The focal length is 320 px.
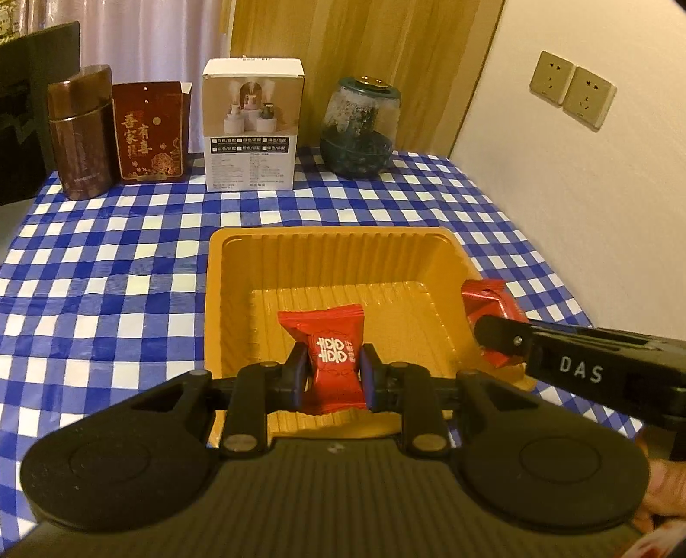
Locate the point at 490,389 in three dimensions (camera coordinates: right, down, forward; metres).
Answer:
(0.043, 0.033, 0.084)

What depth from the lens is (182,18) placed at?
2.632 ft

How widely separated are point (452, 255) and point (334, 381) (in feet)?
0.86

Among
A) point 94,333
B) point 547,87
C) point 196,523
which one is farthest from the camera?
point 547,87

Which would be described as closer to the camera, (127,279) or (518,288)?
(127,279)

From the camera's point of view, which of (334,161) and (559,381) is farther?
(334,161)

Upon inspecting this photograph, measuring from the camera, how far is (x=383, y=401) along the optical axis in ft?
0.32

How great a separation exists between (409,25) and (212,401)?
62.5 cm

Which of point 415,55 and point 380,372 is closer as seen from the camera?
point 380,372

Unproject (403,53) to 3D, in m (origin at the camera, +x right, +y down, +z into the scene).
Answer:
(0.114, -0.413, 0.481)

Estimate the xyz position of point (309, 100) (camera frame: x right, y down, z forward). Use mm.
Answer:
(-58, -315, 506)

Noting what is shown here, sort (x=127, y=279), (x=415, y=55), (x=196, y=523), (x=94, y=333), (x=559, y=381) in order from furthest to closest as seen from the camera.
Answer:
(x=415, y=55) → (x=127, y=279) → (x=94, y=333) → (x=559, y=381) → (x=196, y=523)

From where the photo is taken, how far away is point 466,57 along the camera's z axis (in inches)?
20.14

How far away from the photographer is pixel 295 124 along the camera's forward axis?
0.39 meters

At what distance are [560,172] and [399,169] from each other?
308mm

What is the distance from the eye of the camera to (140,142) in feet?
1.21

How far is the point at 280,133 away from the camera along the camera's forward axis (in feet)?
1.31

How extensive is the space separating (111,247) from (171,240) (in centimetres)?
8.2

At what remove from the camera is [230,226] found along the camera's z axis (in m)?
0.40

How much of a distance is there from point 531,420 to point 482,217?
1.774 feet

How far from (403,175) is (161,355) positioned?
506 mm

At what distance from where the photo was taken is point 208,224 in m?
0.39

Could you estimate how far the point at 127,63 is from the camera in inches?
33.67
